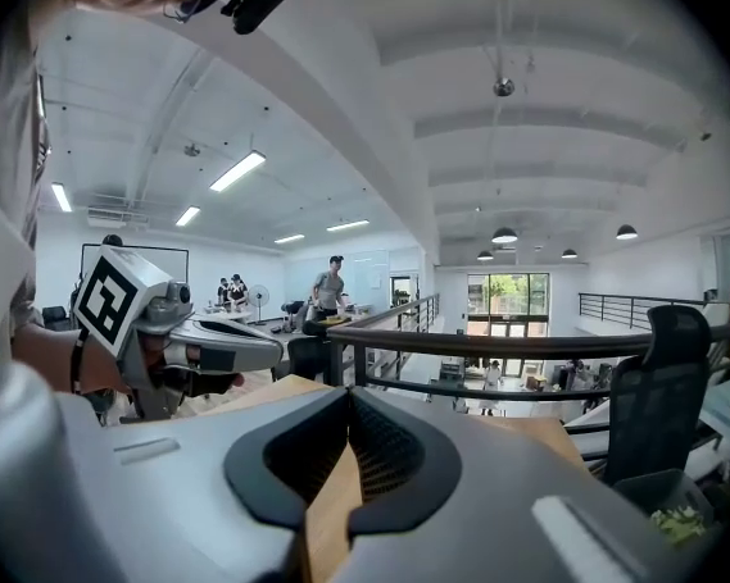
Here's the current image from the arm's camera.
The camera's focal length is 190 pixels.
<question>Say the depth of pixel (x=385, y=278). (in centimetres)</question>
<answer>about 552.0 centimetres</answer>
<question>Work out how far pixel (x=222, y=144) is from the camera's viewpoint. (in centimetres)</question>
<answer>about 225.8 centimetres</answer>
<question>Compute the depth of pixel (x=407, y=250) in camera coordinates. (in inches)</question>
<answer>about 213.1 inches</answer>
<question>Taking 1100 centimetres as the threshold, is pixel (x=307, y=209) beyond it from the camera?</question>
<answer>no</answer>
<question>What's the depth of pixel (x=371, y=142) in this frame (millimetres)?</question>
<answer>about 1161 millimetres</answer>
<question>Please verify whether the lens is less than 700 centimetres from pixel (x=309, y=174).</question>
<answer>yes</answer>
